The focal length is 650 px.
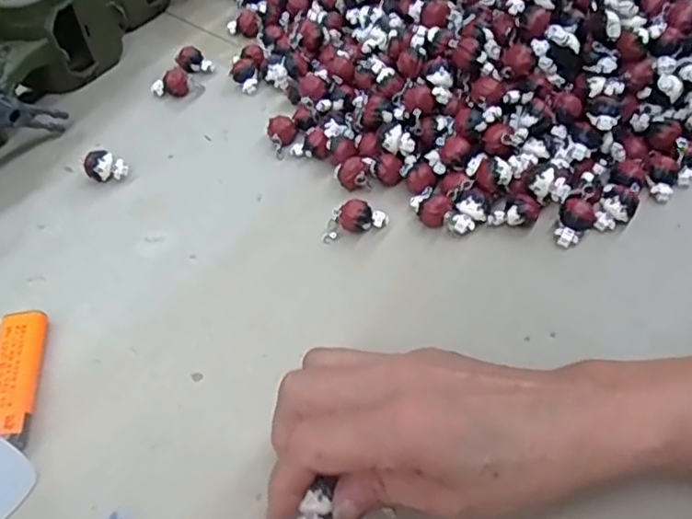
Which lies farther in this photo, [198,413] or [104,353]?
[104,353]

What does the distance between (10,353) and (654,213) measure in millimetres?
378

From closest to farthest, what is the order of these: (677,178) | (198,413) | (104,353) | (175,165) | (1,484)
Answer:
(1,484) < (198,413) < (104,353) < (677,178) < (175,165)

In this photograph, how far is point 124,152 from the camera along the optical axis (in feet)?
1.543

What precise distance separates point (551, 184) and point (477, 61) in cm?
9.0

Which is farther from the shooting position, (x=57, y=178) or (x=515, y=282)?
(x=57, y=178)

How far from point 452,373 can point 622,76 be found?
0.238 meters

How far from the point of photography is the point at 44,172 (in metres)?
0.467

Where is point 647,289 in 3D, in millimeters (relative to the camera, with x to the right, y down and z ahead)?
(169, 17, 366)

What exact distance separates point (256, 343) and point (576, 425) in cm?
17.4

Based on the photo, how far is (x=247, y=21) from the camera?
54.5 cm

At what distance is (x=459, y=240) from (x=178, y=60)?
27.8 cm

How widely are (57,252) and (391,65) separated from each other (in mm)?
246

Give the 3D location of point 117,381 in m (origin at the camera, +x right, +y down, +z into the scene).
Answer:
(-0.123, 0.066, 0.352)

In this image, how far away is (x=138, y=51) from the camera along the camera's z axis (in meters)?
0.550

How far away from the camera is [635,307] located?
1.181 feet

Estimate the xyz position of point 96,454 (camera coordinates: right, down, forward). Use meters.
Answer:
(-0.123, 0.096, 0.323)

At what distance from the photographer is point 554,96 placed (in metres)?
0.396

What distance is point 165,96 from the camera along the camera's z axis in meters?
0.506

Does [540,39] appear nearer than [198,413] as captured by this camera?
No

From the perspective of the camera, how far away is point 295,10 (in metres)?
0.533

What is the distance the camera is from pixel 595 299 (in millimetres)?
363

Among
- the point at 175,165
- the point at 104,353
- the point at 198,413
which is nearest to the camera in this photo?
the point at 198,413
